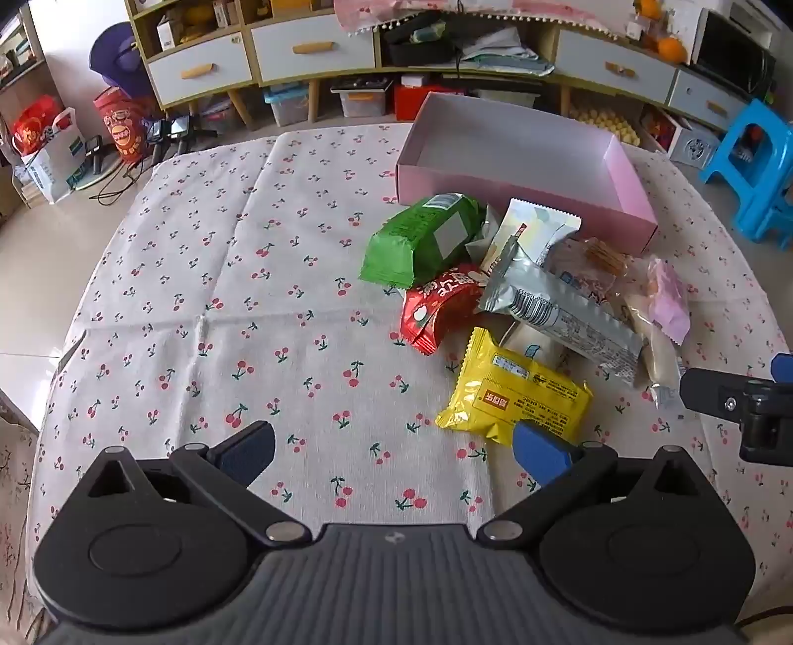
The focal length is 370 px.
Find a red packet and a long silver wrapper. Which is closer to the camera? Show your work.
Red packet: at (438, 308), depth ~ 22.4 cm
Long silver wrapper: at (559, 313), depth ~ 20.2 cm
Comparison: 20.2 < 22.4
Answer: long silver wrapper
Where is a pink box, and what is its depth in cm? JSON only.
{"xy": [570, 203], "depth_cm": 27.3}
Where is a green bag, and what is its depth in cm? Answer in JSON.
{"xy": [421, 241], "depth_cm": 23.2}
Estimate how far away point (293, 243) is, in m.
0.309
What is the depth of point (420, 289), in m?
0.240
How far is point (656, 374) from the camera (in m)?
0.217
